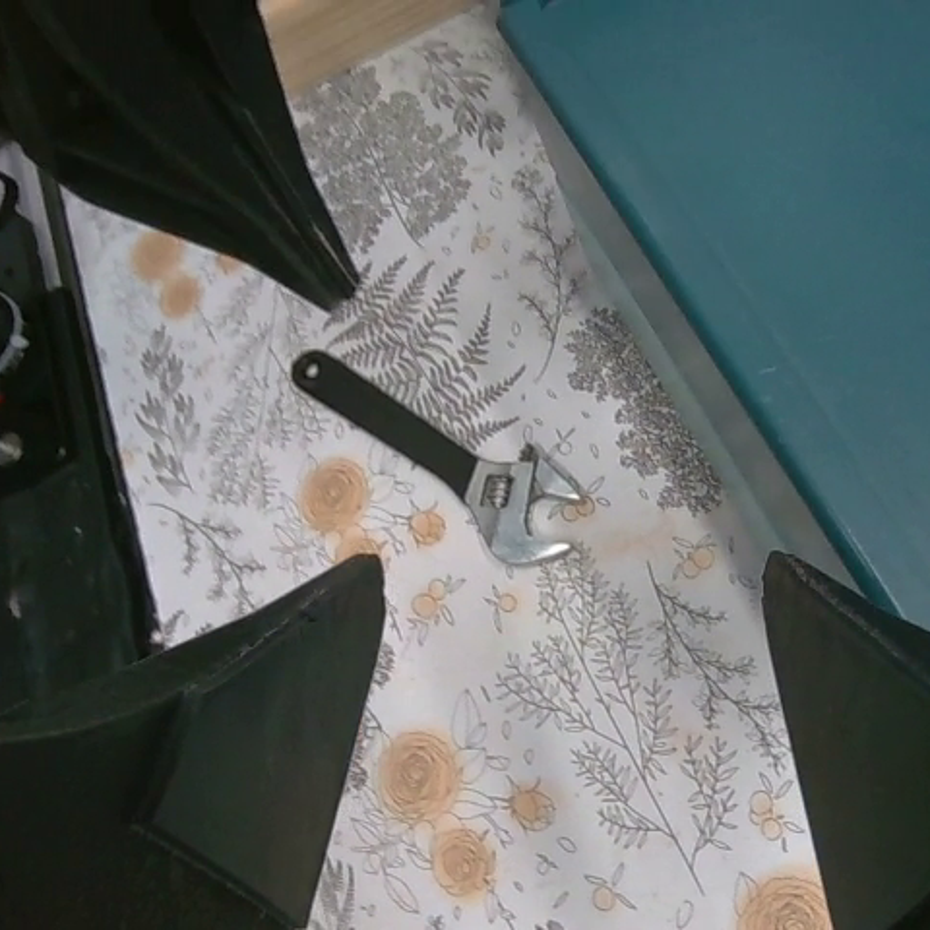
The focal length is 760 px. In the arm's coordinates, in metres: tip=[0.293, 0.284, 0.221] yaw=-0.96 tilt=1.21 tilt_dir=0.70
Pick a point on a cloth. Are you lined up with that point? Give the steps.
Cloth: at (572, 756)
Going straight down, the gripper lands at: (678, 663)
Gap right in the image ≈ -0.048 m
Gap up in the image ≈ -0.039 m
Image right, in the arm's axes = (cos(yaw), sin(yaw)) = (cos(-0.96), sin(-0.96)) = (0.574, -0.819)
Image up, in the arm's axes = (-sin(yaw), cos(yaw)) = (0.819, 0.574)
Move = gap right × image right + gap up × image up = -0.048 × (0.574, -0.819) + (-0.039) × (0.819, 0.574) = (-0.059, 0.017) m
Goal = tip + move = (0.293, 0.284) + (-0.059, 0.017) = (0.234, 0.301) m
Length of the move = √((-0.059)² + 0.017²) = 0.061 m
Lined up (within 0.02 m)? 0.061 ≥ 0.02, so no
